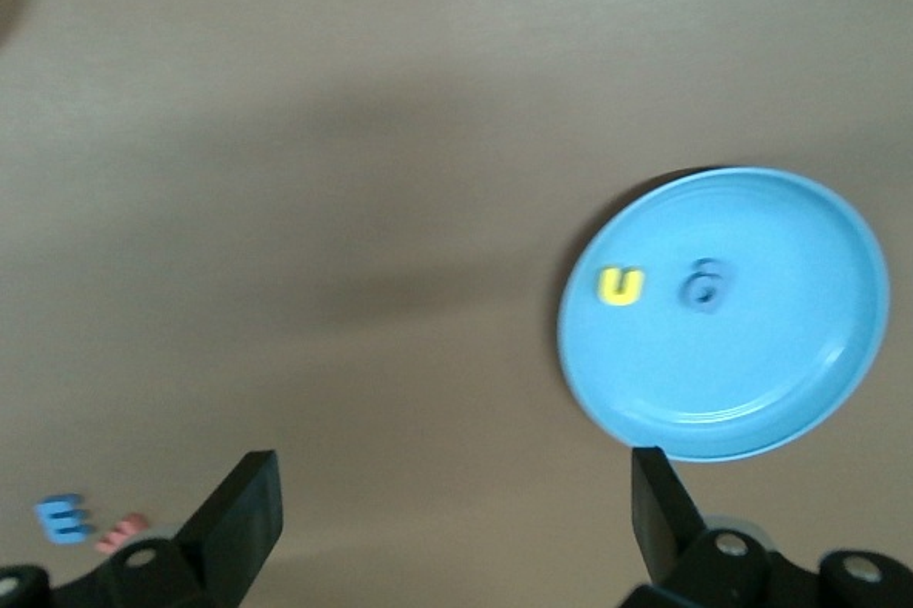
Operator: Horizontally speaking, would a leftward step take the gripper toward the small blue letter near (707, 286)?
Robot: No
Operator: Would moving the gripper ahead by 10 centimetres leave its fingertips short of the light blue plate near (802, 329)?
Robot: Yes
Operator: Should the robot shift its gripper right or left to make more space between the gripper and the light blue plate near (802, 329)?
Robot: Left
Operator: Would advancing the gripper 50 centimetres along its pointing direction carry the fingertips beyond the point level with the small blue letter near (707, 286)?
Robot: Yes
